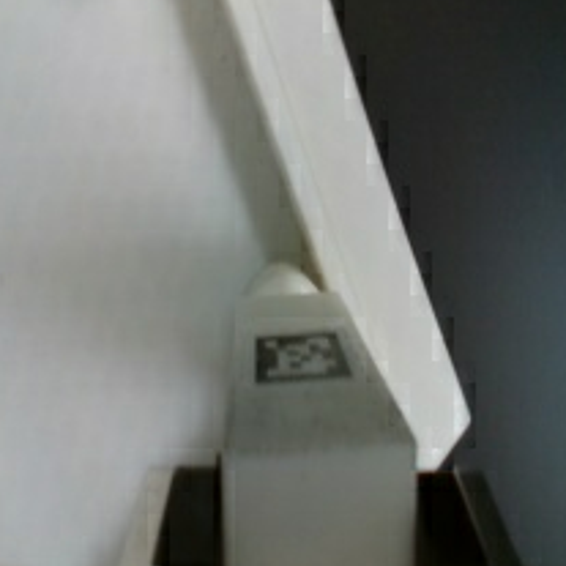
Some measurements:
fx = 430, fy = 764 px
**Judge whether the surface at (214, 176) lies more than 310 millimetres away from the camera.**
No.

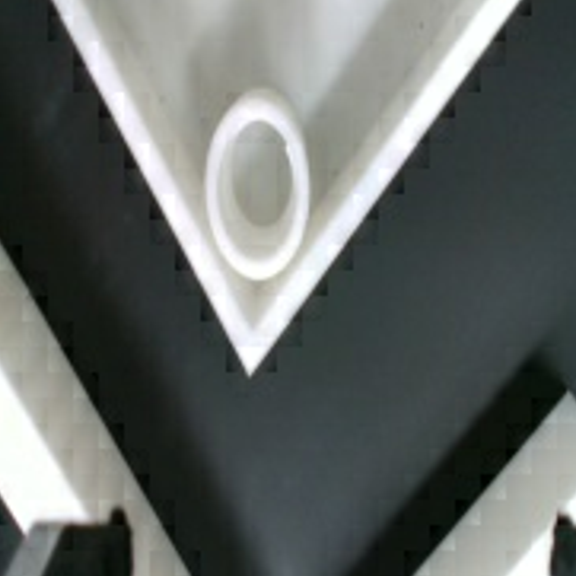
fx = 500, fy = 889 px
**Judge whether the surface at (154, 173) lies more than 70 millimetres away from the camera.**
Yes.

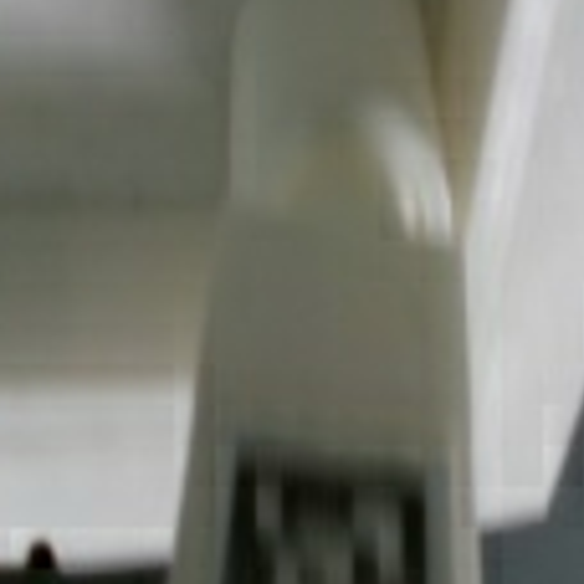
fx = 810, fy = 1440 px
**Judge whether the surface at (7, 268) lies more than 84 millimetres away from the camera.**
Yes.

